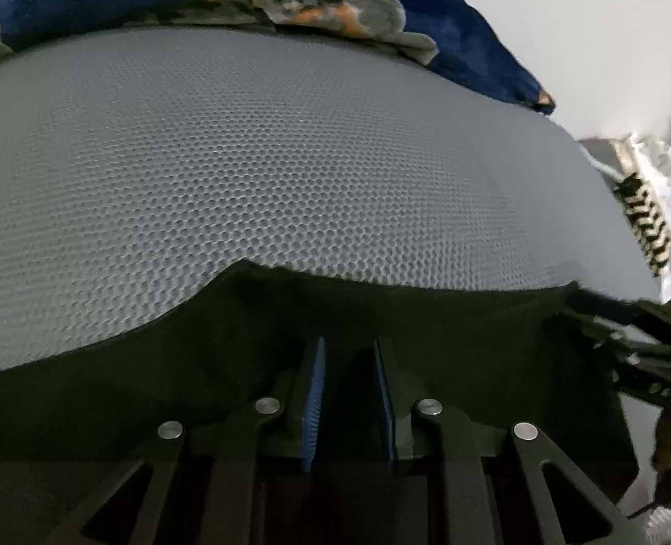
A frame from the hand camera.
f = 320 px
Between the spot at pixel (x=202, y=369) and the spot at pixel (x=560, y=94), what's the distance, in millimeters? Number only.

854

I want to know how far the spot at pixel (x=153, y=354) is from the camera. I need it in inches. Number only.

4.3

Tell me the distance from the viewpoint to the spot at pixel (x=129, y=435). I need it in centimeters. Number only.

9.1

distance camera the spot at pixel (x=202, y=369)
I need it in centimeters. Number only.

11.4

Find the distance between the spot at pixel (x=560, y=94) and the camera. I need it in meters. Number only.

0.531

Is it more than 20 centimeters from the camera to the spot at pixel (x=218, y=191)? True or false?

false

